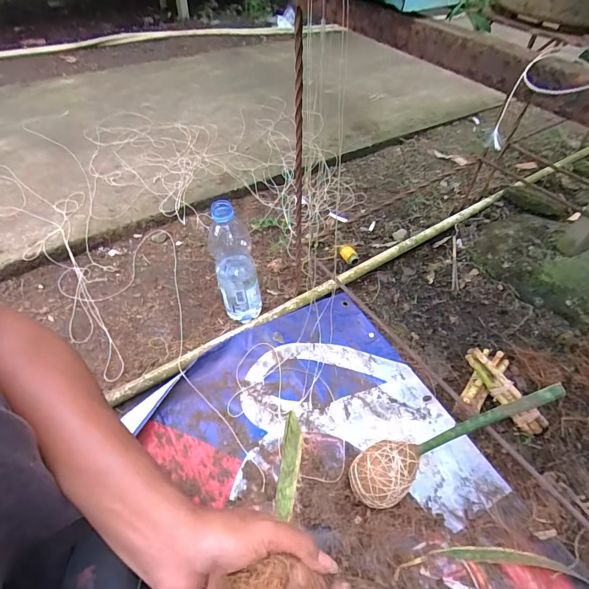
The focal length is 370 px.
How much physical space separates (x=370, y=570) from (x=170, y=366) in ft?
1.278

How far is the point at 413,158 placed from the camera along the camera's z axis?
3.564 feet

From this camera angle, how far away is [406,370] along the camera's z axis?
624 mm

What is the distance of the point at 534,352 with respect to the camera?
0.646 metres

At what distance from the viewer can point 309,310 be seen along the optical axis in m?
0.676

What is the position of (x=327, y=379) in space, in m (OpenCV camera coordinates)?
(0.055, 0.141, 0.612)

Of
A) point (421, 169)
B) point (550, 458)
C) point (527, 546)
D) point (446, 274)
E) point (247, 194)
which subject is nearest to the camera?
point (527, 546)

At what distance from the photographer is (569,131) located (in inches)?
48.47

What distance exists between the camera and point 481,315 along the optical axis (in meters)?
0.712

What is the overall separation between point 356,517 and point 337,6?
0.576 metres

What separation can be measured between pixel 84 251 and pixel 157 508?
0.660m

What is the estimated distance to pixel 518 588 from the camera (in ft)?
1.433

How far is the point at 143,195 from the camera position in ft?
2.873

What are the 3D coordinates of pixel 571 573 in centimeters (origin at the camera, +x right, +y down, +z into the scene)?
(32.6, 32.9, 43.2)

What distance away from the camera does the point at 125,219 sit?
2.657 ft

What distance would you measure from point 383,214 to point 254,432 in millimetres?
600

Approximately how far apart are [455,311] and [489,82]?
52.8cm

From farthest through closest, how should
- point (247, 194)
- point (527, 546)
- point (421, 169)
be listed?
point (421, 169)
point (247, 194)
point (527, 546)

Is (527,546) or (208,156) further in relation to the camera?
(208,156)

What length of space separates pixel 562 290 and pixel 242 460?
2.180 ft

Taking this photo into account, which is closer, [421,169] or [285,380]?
[285,380]

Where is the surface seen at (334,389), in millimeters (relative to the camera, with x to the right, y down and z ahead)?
(65, 156, 603)

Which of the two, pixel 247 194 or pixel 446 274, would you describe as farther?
pixel 247 194
